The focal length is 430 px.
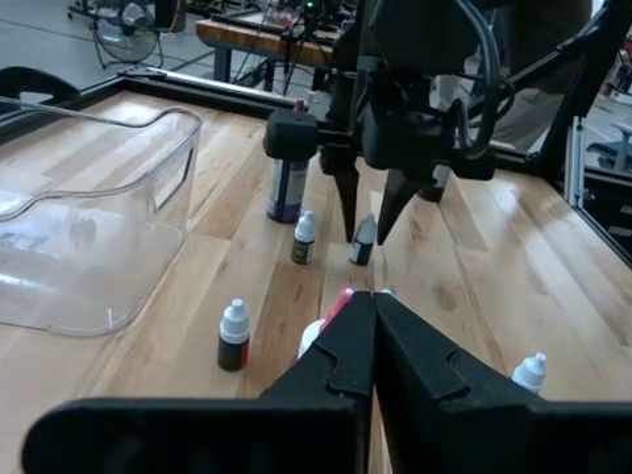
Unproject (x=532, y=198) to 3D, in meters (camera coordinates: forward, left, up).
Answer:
(0.627, -0.328, 0.059)

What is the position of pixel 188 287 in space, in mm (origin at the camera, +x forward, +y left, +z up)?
(326, 95, -38)

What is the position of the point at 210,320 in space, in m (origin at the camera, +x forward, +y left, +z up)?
(0.300, 0.073, -0.058)

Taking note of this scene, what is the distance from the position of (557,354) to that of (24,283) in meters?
0.399

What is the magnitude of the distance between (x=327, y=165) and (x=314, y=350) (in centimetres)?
27.8

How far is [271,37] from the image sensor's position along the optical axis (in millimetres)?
1465

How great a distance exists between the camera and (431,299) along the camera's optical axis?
36.3 cm

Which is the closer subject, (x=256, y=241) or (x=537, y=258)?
(x=256, y=241)

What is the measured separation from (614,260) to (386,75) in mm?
389

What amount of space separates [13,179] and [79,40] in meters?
4.362

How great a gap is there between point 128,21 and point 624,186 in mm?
4156

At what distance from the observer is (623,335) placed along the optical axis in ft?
1.197

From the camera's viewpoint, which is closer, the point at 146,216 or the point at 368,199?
the point at 146,216

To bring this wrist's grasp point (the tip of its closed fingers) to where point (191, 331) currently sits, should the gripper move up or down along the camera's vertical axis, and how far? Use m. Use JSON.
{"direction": "down", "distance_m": 0.043}

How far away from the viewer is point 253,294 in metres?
0.332

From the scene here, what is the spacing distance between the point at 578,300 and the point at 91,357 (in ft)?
1.359

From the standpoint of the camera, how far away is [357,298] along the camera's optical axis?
0.098 m

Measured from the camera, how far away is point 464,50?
9.70 inches

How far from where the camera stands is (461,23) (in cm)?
23.9

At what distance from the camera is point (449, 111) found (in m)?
0.291

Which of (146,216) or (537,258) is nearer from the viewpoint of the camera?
(146,216)

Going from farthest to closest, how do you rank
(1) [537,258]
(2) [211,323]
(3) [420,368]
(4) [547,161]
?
(4) [547,161] → (1) [537,258] → (2) [211,323] → (3) [420,368]

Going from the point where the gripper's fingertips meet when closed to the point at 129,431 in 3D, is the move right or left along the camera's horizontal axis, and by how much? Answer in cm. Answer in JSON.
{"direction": "left", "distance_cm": 3.1}

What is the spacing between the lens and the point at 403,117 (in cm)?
28.1

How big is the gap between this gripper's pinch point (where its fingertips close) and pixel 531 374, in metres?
0.196

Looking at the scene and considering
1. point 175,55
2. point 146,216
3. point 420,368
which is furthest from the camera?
point 175,55

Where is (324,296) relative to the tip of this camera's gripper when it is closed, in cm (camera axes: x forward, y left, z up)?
(23.4, 0.9, -2.8)
